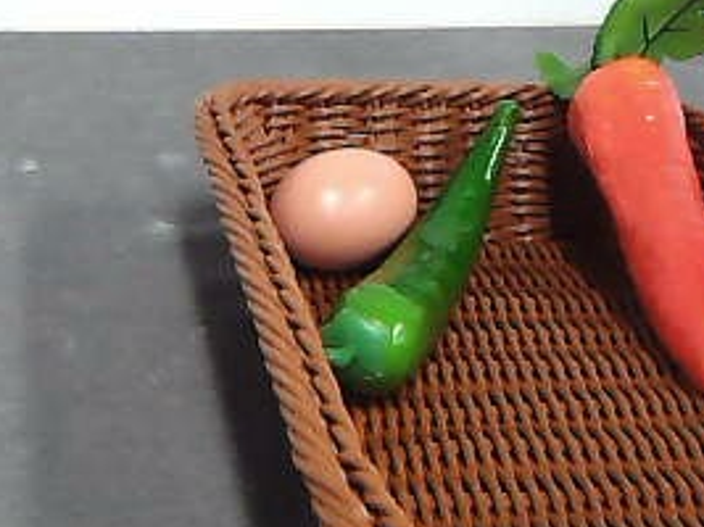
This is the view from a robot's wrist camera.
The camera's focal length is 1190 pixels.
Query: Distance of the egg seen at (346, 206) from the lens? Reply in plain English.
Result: It's 43.1 centimeters away.
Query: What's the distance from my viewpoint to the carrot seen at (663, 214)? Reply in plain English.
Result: Close to 42.5 centimeters.
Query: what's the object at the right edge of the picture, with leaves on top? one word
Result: carrot
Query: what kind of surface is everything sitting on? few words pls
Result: a dark grey, smooth surface
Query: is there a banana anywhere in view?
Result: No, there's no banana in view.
